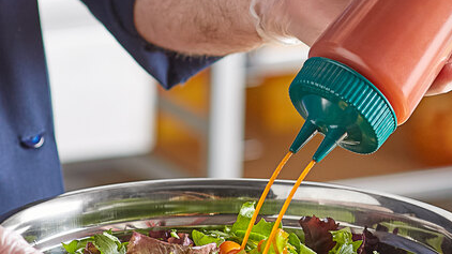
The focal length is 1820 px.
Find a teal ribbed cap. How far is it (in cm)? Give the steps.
Pixel: (340, 108)
Endpoints: (296, 76), (385, 140)
Size in the image = √((385 − 296)² + (140 − 76)²) = 110 px
Physical size ≈ 6.2 cm
Distance = focal length × physical size / size in the image = 1820 × 6.2 / 110 = 102.6 cm
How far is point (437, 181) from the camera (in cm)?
244.3
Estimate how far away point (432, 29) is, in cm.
106.3
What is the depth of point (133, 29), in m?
1.441
